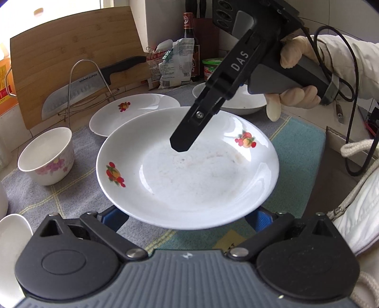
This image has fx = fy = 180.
Q1. Checking: how far is the fruit-print plate at column 187, row 171 from my camera right now?
[a] 4.0 inches [b] 12.4 inches [c] 7.1 inches [d] 2.3 inches
A1. [c]

Q2. What's the depth of the spot at pixel column 244, row 165 in this frame?
[a] 6.9 inches [b] 0.9 inches [c] 3.5 inches [d] 1.8 inches
A2. [a]

Q3. Is the spot at pixel column 99, row 119 more than 7 inches from where the picture was taken?
[a] Yes [b] No
A3. [a]

